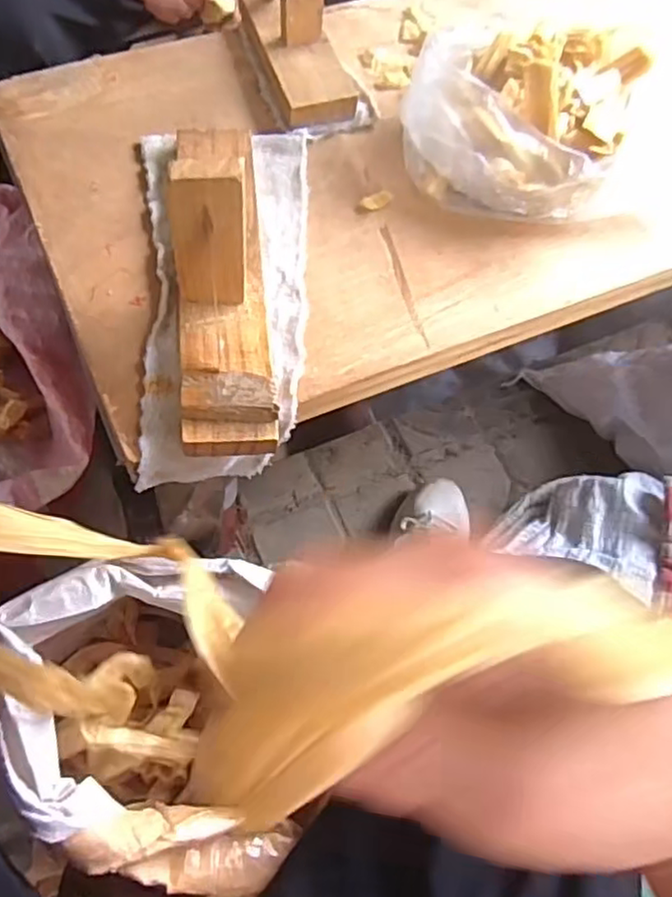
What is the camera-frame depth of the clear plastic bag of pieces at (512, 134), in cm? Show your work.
Edge pixels: (401, 114), (645, 114)
True span parallel to the image plane ≈ 19.3 cm
Span in the image = 645 − 401 = 244 px
Focal length ≈ 660 px
Depth = focal length × true span ÷ span in the image = 660 × 19.3 ÷ 244 = 52.2 cm
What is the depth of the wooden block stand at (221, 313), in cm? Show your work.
Edge pixels: (211, 130), (232, 456)
True span parallel to the image plane ≈ 20.8 cm
Span in the image = √((232 − 211)² + (456 − 130)²) = 327 px
Depth = focal length × true span ÷ span in the image = 660 × 20.8 ÷ 327 = 42.0 cm
